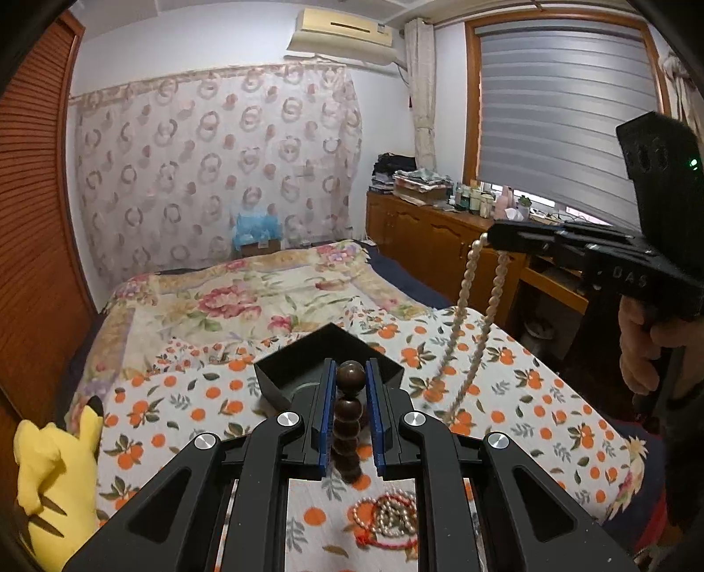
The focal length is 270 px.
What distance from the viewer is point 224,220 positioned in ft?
6.107

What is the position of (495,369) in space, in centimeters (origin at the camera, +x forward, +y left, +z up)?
(37.2, -22.7, -13.0)

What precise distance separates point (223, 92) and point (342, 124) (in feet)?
3.231

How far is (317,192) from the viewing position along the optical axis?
2099mm

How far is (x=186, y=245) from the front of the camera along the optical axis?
1772 millimetres

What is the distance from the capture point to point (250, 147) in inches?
67.91

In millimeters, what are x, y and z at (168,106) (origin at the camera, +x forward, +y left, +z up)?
(1269, 1277, 1286)

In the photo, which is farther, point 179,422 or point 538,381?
point 538,381

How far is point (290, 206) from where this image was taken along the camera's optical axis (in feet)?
6.764

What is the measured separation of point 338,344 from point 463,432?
20.8 centimetres

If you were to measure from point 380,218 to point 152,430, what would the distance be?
7.265 feet

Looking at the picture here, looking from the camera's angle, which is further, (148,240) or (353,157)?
(353,157)

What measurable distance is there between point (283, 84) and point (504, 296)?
2.094 metres

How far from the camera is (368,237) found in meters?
2.472

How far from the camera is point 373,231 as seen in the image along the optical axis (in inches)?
94.02

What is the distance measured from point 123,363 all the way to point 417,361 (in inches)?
33.35

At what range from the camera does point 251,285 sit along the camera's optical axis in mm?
1189

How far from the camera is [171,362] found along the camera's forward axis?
0.672m

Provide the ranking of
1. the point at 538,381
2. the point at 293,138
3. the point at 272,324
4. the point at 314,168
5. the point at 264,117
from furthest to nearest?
the point at 314,168 > the point at 293,138 > the point at 264,117 > the point at 272,324 > the point at 538,381

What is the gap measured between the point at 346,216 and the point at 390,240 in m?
0.428

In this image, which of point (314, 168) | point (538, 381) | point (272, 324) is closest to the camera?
point (538, 381)

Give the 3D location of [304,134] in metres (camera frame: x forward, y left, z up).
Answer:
(1.851, 0.367, 1.177)

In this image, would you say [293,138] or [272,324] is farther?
[293,138]
